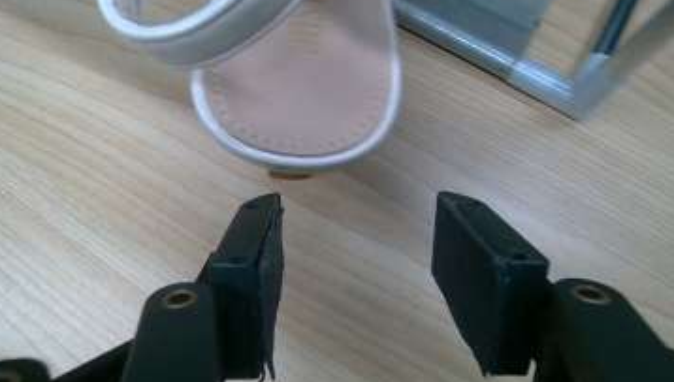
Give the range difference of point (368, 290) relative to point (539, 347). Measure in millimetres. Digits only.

76

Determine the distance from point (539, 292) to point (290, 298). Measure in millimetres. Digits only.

92

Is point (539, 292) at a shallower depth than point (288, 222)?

Yes.

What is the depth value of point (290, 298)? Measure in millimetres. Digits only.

145

